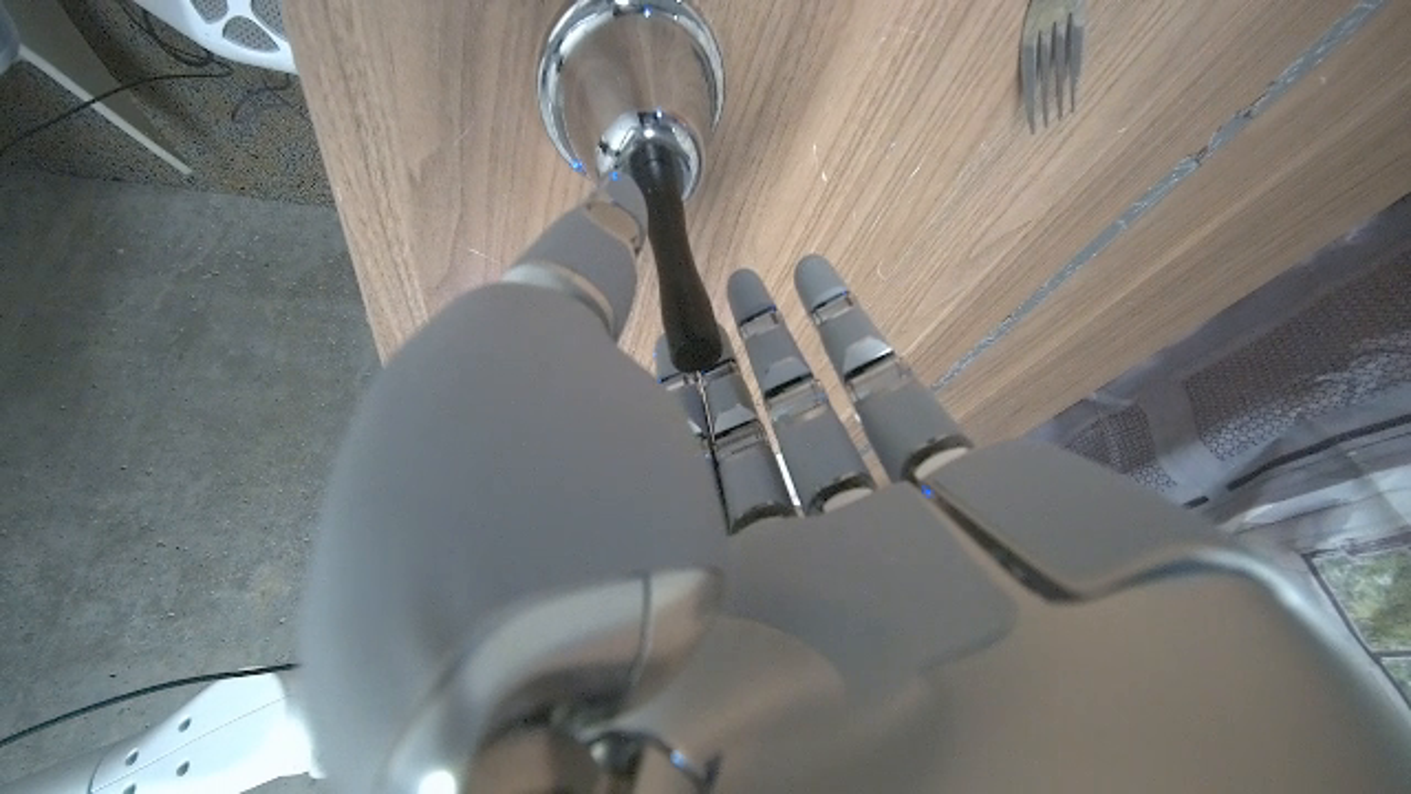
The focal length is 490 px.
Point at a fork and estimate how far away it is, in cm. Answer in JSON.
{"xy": [1050, 45], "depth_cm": 22.2}
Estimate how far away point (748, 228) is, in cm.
27.5
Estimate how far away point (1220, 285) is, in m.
0.44
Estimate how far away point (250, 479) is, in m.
0.85
